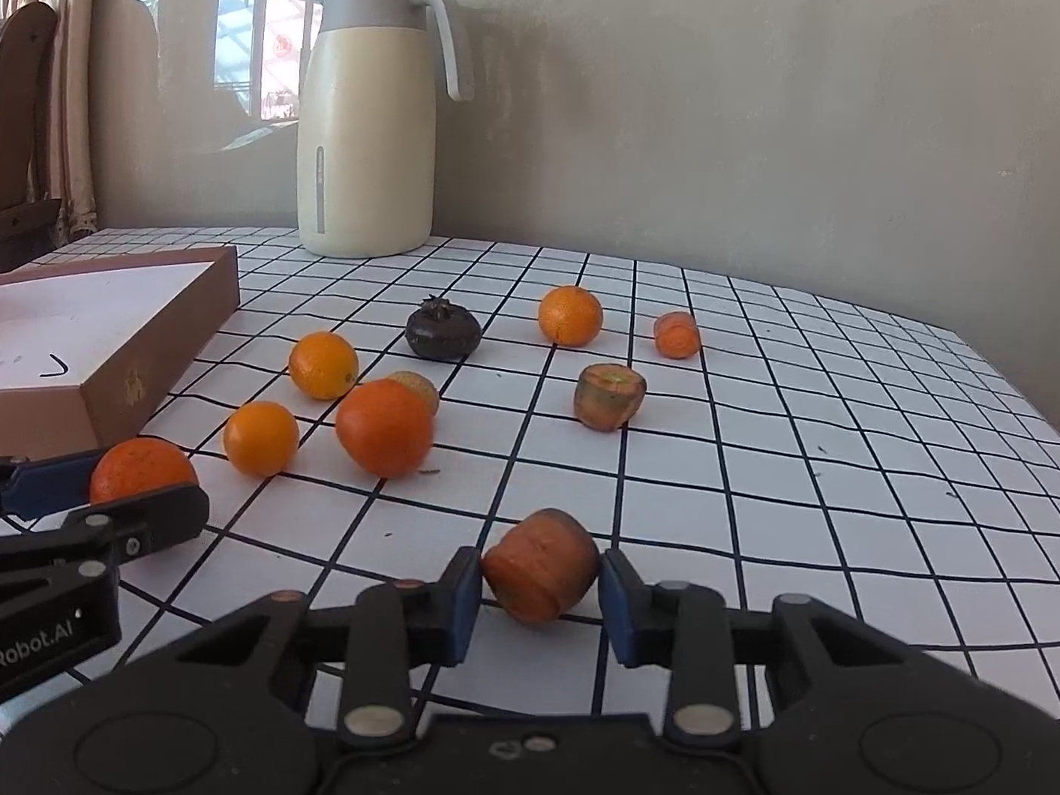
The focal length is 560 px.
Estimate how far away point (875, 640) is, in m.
0.070
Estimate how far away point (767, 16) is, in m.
0.413
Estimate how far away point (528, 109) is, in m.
0.508
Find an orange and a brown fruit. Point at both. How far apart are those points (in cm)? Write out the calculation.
Orange: pixel (260, 436), depth ≈ 20.1 cm
Brown fruit: pixel (539, 571), depth ≈ 13.4 cm
Difference in the image plane ≈ 11.5 cm
Depth difference = 20.1 − 13.4 = 6.7 cm
Distance = √(difference in the image plane² + depth difference²) = √(11.5² + 6.7²) = 13.3 cm
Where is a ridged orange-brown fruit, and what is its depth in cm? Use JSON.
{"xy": [135, 466], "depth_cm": 15.0}
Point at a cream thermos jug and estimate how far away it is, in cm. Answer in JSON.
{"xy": [368, 114], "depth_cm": 40.8}
